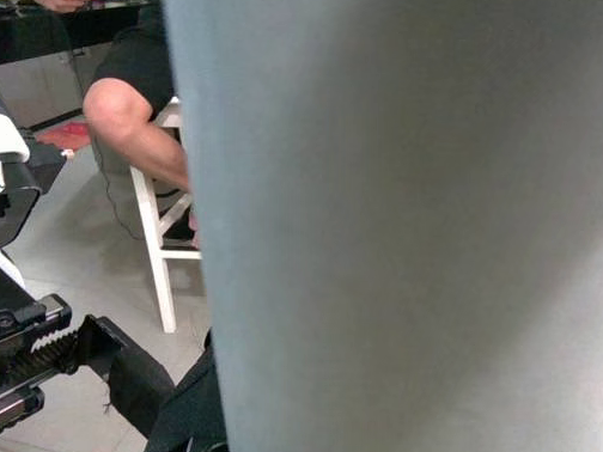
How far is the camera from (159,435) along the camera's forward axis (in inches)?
2.62

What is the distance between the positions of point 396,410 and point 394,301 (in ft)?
0.04

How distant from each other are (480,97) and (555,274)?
18 millimetres

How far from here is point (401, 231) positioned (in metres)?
0.04

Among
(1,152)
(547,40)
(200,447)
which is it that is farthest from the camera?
(1,152)

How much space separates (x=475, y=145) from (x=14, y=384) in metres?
0.17

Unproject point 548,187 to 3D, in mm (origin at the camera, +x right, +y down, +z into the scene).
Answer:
(21, -3, 40)

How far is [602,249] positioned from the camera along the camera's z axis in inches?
1.67

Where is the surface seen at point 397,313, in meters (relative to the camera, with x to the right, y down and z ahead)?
(0.009, 0.008, 0.046)

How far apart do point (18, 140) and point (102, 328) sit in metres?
0.07

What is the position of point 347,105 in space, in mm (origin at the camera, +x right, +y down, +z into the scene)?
(4, -10, 40)

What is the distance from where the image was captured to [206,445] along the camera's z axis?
62mm

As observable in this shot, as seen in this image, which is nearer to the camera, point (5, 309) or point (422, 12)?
point (422, 12)

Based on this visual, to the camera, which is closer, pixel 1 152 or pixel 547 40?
pixel 547 40

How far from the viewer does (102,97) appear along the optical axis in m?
0.96

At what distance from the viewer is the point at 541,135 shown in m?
0.04

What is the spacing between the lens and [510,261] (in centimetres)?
4.3

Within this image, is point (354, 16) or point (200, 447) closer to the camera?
point (354, 16)

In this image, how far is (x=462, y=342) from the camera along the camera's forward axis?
46 mm

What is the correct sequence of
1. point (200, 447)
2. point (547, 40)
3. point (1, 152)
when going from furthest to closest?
1. point (1, 152)
2. point (200, 447)
3. point (547, 40)

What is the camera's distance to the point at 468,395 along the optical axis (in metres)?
0.05
